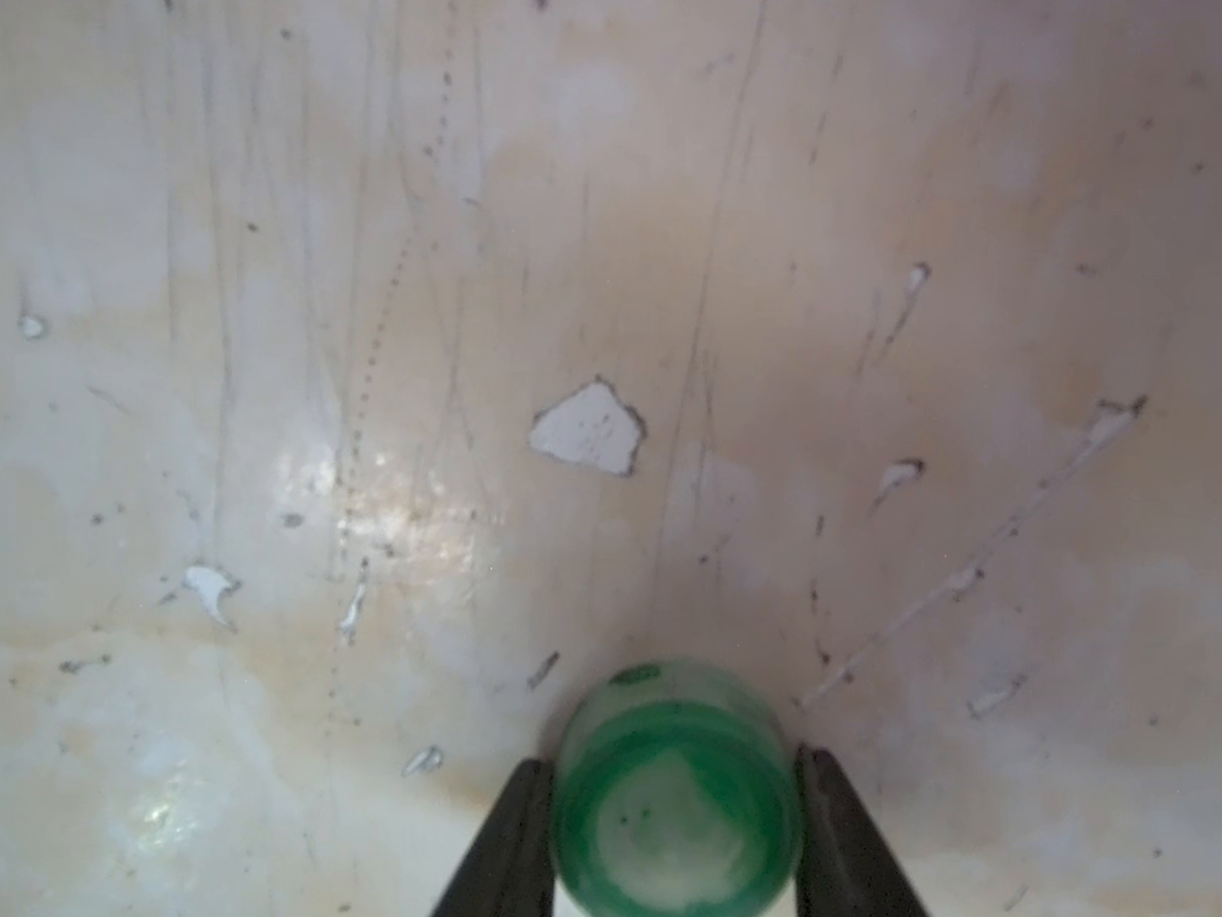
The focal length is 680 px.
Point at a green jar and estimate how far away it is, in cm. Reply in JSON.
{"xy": [674, 811], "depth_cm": 8.4}
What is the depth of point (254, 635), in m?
0.093
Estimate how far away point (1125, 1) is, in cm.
7.4
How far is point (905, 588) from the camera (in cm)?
9.0
